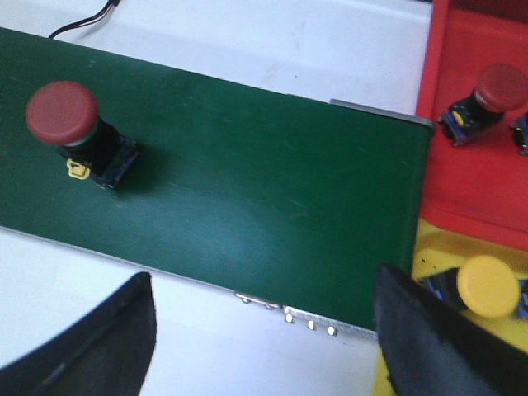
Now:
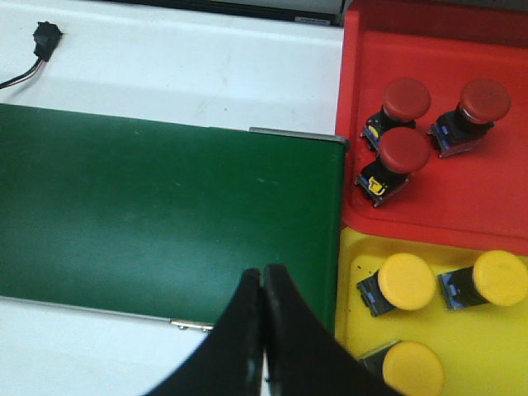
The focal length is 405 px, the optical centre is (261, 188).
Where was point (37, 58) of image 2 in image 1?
[107, 1]
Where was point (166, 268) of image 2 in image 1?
[236, 237]
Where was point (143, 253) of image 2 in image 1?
[214, 219]
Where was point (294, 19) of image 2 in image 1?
out of view
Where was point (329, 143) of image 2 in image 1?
[415, 125]
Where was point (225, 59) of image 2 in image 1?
[300, 23]
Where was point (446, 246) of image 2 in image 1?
[523, 248]
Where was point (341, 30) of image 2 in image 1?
[427, 5]
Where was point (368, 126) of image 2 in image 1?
[452, 112]
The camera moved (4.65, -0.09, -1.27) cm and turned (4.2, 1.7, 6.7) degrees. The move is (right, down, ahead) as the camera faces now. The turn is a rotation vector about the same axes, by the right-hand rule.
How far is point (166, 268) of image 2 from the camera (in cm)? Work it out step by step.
Same point in image 1: (236, 237)
Lens distortion: small
Without the rotation = (236, 237) rotated by (-4.2, -1.7, -6.7) degrees = (231, 271)
Shift in x = 231 − 166 = 65 px
Pixels from centre = 231 − 261 = -30 px
Depth = (focal length × move right − pixels from centre × move ahead) / shift = (405 × 4.65 − (-30) × (-1.27)) / 65 = (1883.25 − 38.1) / 65 = 1845.15 / 65 = 28.4 cm
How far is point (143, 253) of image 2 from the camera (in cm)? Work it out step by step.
Same point in image 1: (214, 219)
Lens distortion: small
Without the rotation = (214, 219) rotated by (-4.2, -1.7, -6.7) degrees = (207, 255)
Shift in x = 207 − 143 = 64 px
Pixels from centre = 207 − 261 = -54 px
Depth = (focal length × move right − pixels from centre × move ahead) / shift = (405 × 4.65 − (-54) × (-1.27)) / 64 = (1883.25 − 68.58) / 64 = 1814.67 / 64 = 28.4 cm
